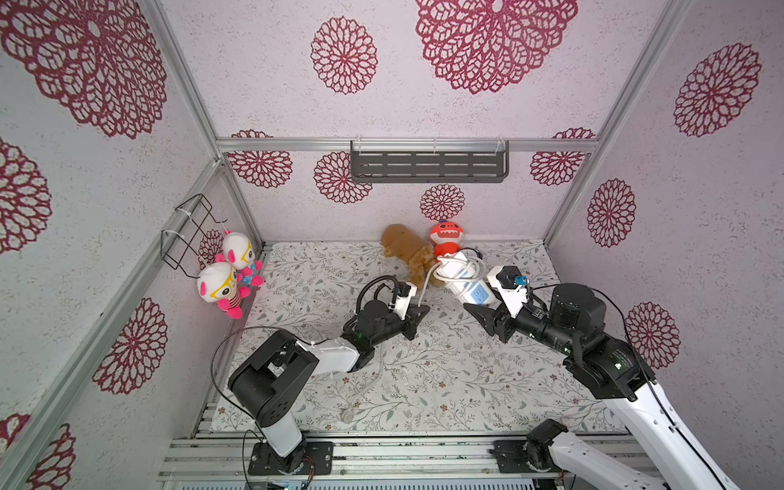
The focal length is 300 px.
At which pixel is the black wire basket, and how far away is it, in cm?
(194, 214), 82.0 cm
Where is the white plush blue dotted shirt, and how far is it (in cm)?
(239, 253), 96.0 cm
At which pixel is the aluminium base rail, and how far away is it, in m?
(465, 460), 0.767 m
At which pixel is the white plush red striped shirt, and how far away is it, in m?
(218, 283), 0.860 m
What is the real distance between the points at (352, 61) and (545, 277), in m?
0.947
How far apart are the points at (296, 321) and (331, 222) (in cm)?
41.8
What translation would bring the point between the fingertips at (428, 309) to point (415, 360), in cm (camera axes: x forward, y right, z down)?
7.4, -2.9, 16.5
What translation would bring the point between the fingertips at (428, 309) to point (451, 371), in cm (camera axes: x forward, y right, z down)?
5.5, 7.5, 19.1
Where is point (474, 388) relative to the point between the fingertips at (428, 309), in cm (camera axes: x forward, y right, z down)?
2.5, 13.5, 23.2
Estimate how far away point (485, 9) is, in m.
0.713
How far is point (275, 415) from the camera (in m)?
0.472
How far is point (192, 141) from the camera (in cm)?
87.2
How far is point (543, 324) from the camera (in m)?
0.512
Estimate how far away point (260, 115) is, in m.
0.889
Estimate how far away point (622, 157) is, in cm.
88.3
